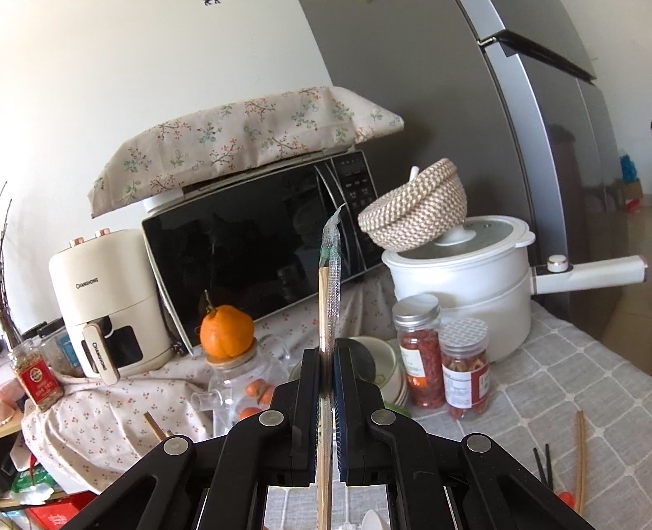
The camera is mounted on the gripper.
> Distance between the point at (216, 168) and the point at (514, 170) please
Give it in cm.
55.3
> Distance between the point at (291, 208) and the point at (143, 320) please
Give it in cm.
37.0
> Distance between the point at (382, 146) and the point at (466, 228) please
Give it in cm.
43.4
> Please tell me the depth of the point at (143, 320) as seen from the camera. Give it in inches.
20.3
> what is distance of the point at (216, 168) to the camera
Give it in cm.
46.8
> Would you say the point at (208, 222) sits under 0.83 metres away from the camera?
Yes
